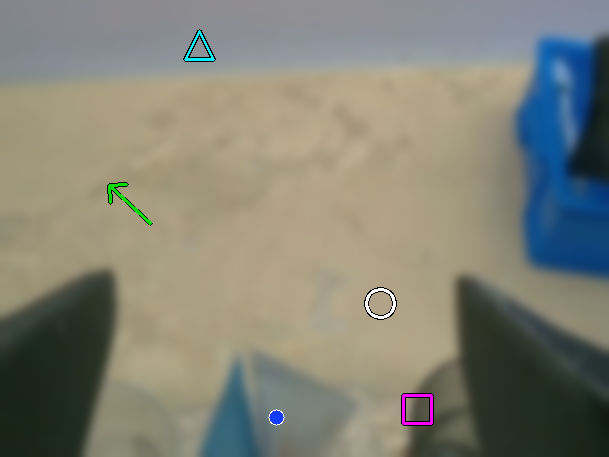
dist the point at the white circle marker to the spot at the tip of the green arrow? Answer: Roughly 0.249 m.
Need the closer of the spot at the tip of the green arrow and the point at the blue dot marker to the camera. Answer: The point at the blue dot marker.
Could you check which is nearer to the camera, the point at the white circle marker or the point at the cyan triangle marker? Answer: The point at the white circle marker.
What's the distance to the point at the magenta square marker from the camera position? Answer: Roughly 0.311 m.
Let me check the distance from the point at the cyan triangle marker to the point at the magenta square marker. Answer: Roughly 0.458 m.
